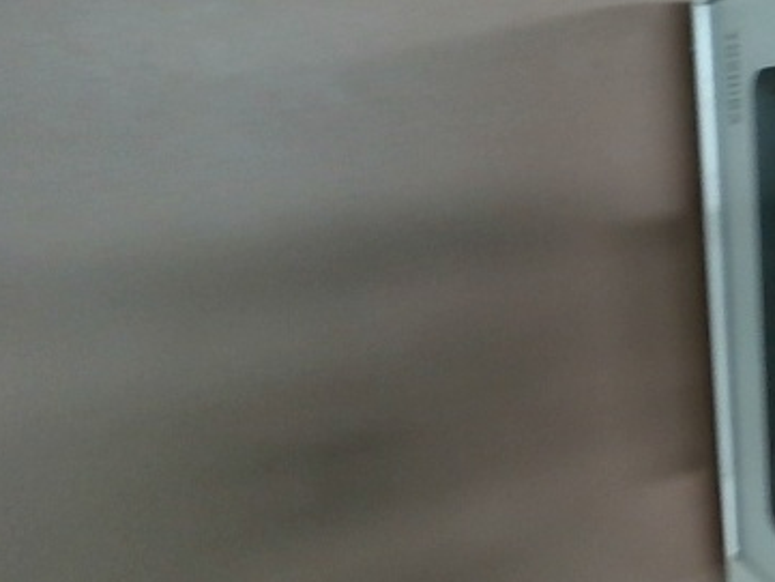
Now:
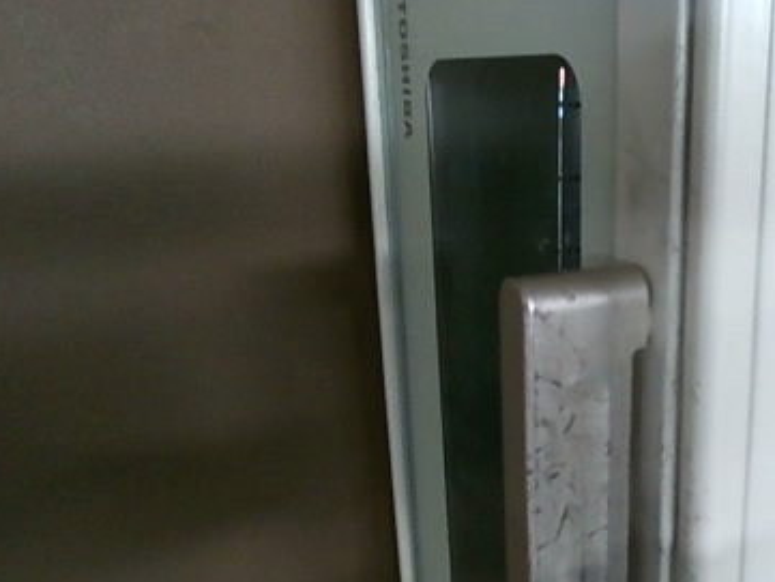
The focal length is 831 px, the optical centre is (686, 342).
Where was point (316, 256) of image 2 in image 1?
[661, 215]
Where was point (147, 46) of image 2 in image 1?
[566, 81]
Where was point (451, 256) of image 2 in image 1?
[770, 199]
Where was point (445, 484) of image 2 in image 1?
[761, 364]
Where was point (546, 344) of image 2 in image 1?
out of view
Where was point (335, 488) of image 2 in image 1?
[673, 384]
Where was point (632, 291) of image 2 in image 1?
out of view
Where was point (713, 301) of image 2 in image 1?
out of view
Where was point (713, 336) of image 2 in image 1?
out of view
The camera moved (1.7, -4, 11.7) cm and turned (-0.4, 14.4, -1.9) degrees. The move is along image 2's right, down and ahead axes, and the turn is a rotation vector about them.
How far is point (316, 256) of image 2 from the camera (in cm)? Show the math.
Same point in image 1: (661, 215)
Lens distortion: small
Corrected for the turn = (661, 215) rotated by (0.4, -14.4, 1.9) degrees = (450, 199)
Shift in x = 450 - 316 = 134 px
Pixels from centre = 450 - 686 = -236 px
Depth = (focal length * move right - pixels from centre * move ahead) / shift = (831 * 1.7 - (-236) * 11.7) / 134 = (1412.7 - (-2761.2)) / 134 = 4173.9 / 134 = 31.1 cm
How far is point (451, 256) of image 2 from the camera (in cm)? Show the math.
Same point in image 1: (770, 199)
Lens distortion: small
Corrected for the turn = (770, 199) rotated by (0.4, -14.4, 1.9) degrees = (565, 192)
Shift in x = 565 - 451 = 114 px
Pixels from centre = 565 - 686 = -121 px
Depth = (focal length * move right - pixels from centre * move ahead) / shift = (831 * 1.7 - (-121) * 11.7) / 114 = (1412.7 - (-1415.7)) / 114 = 2828.4 / 114 = 24.8 cm
